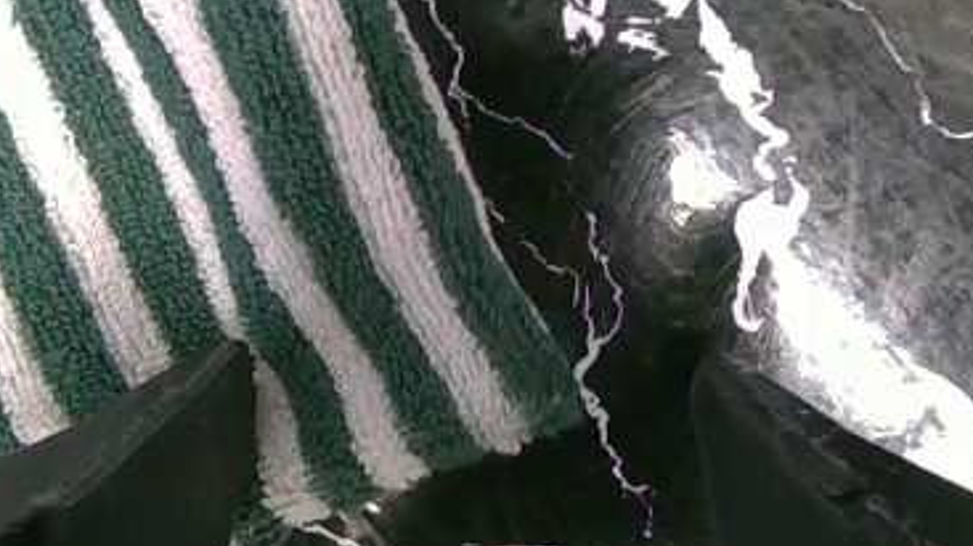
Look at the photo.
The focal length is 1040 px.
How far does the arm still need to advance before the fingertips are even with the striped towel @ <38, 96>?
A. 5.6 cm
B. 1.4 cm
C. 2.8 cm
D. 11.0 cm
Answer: C
